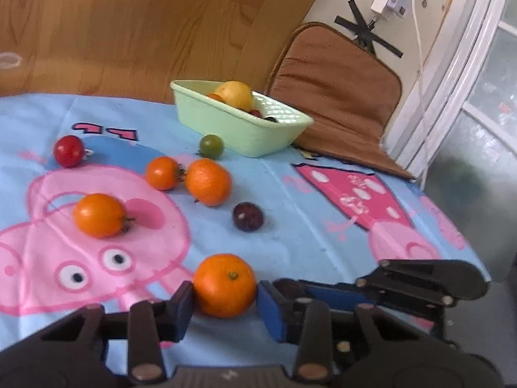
Question: If I put my fingers on the right side of the small red tomato at (68, 150), from the camera's view, are they between the small red tomato at (68, 150) and the green fruit at (211, 144)?
(A) yes (B) no
Answer: (A)

Question: In a horizontally flipped copy of this photo, is the dark purple fruit at (249, 219) to the right or left of the small red tomato at (68, 150)?
(A) left (B) right
Answer: (A)

